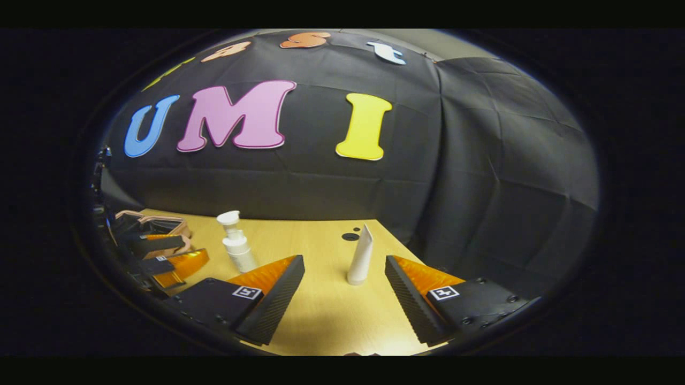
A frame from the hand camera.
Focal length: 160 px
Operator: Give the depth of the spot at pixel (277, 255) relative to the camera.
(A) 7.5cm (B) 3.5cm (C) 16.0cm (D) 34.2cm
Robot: D
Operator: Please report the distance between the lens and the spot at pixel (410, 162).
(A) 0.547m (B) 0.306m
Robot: A
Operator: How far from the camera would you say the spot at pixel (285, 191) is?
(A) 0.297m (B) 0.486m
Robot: B
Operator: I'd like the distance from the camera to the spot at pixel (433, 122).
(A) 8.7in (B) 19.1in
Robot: B
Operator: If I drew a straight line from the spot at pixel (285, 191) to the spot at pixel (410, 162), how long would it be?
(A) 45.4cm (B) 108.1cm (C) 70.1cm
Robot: A
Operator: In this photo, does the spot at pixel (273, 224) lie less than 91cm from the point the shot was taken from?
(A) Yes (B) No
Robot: A
